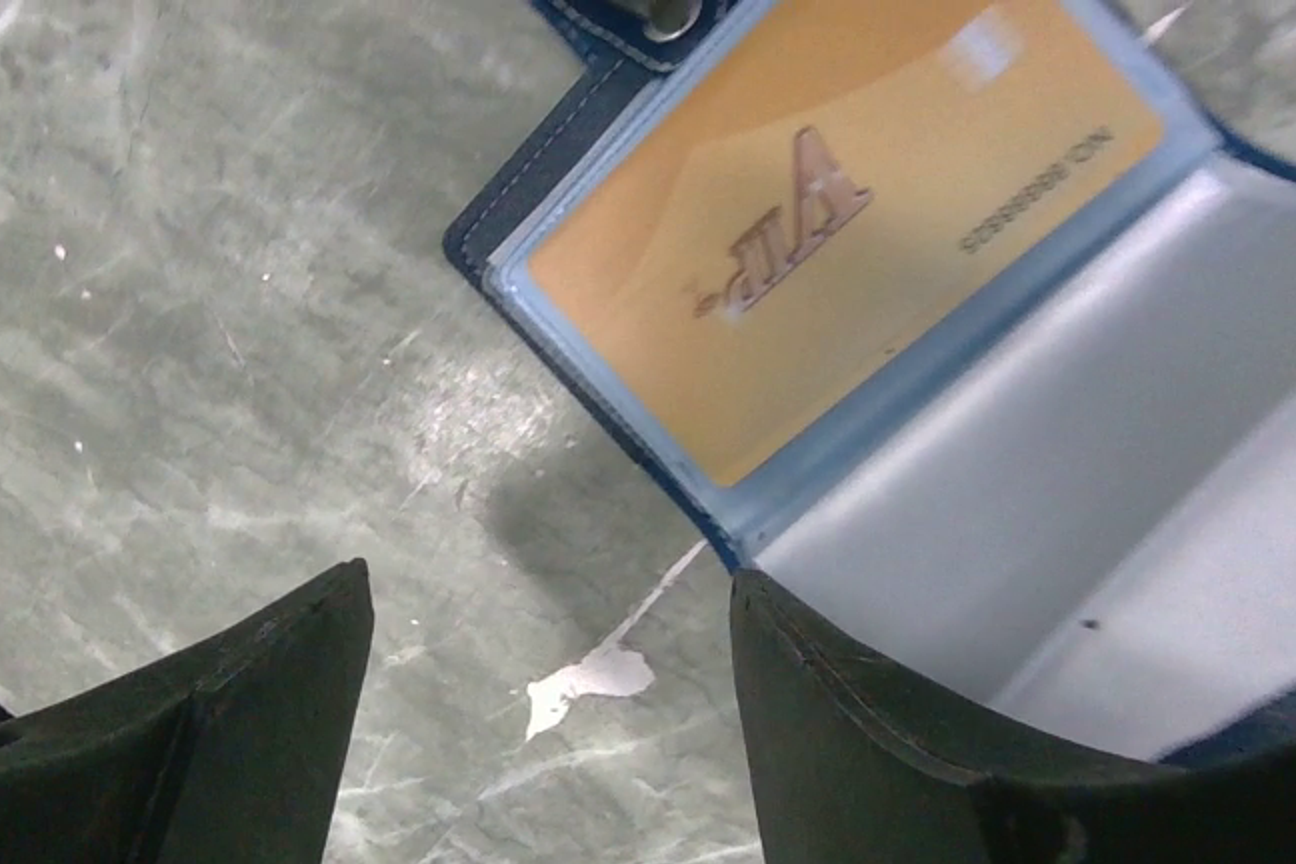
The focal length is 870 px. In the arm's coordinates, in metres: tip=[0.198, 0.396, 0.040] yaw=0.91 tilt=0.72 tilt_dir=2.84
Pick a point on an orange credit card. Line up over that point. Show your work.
Orange credit card: at (897, 139)
Where the gripper would land: (592, 542)
Offset right in the image ≈ 0.053 m
Offset up in the image ≈ 0.073 m
Image right, in the arm's axes = (cos(yaw), sin(yaw)) = (cos(0.91), sin(0.91)) = (0.614, 0.790)
Image up, in the arm's axes = (-sin(yaw), cos(yaw)) = (-0.790, 0.614)
Move = offset right × image right + offset up × image up = 0.053 × (0.614, 0.790) + 0.073 × (-0.790, 0.614) = (-0.025, 0.087) m
Goal = tip + move = (0.198, 0.396) + (-0.025, 0.087) = (0.173, 0.483) m
Length of the move = √((-0.025)² + 0.087²) = 0.091 m
Lined up to begin with (within 0.02 m)? 0.091 ≥ 0.02, so no
